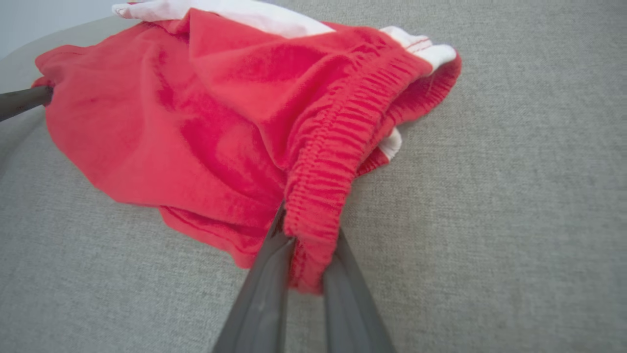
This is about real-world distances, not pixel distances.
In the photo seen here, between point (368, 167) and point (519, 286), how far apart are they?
0.229 ft

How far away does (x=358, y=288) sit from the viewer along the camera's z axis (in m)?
0.061

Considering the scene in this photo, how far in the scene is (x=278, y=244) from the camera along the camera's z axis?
7.2cm

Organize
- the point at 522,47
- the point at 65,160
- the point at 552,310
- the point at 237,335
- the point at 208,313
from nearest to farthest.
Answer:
the point at 237,335 → the point at 552,310 → the point at 208,313 → the point at 522,47 → the point at 65,160

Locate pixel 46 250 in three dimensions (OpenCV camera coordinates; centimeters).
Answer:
(-15.4, 4.4, 13.1)

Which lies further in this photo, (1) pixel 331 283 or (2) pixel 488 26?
(2) pixel 488 26

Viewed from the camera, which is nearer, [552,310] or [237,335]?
[237,335]

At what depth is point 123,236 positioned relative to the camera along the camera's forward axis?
0.123m

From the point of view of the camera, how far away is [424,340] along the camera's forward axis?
0.271ft

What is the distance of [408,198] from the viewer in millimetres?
102

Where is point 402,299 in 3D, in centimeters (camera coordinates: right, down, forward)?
(3.4, 4.6, 8.8)

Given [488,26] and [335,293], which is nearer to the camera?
[335,293]

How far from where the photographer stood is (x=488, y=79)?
4.78 inches

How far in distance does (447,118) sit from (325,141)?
7.3cm

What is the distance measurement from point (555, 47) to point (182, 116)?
0.683 feet

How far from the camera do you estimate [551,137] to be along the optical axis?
0.101 meters

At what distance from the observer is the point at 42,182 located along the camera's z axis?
0.507 ft

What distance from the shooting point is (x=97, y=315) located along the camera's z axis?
0.110m

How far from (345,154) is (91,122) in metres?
0.171

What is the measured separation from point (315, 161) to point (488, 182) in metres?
0.076

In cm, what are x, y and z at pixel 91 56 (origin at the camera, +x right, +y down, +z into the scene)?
(-18.4, -9.9, 19.2)

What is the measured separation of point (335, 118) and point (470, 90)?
0.282 ft

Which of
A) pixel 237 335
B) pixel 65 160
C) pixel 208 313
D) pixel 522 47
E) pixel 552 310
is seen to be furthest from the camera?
pixel 65 160
